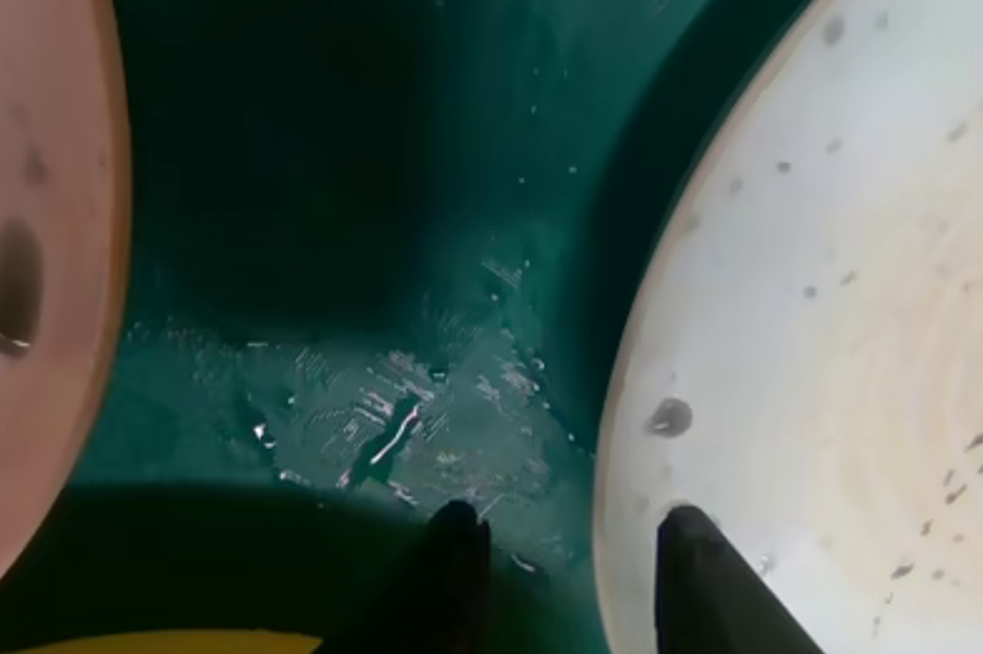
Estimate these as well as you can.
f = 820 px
### how far ahead along the gripper direction is the white plate at (946, 357)
A rough figure will do.
4 cm

### Compared with the jaws, is the white plate at (946, 357) on the left or the right?
Right

